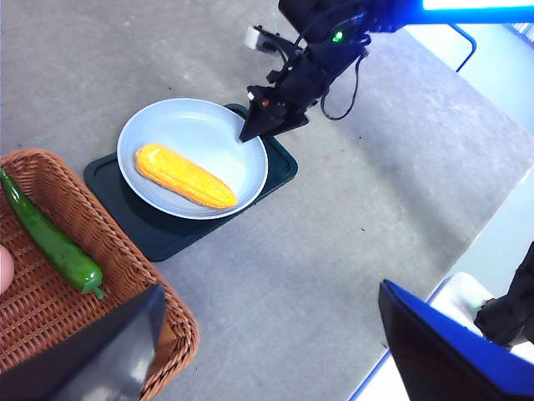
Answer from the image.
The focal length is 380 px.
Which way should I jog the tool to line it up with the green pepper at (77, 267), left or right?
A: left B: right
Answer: A
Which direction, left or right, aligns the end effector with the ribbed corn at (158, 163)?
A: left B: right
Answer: A
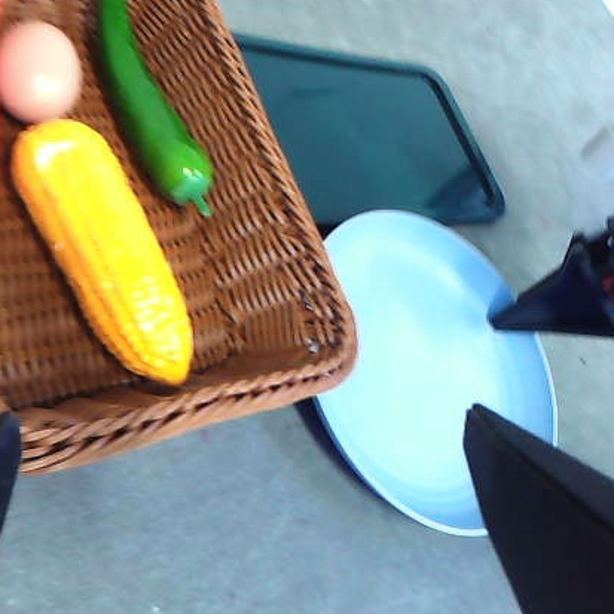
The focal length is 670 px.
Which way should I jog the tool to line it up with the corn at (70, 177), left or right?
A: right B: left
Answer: B
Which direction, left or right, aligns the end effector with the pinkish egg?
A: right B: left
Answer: B
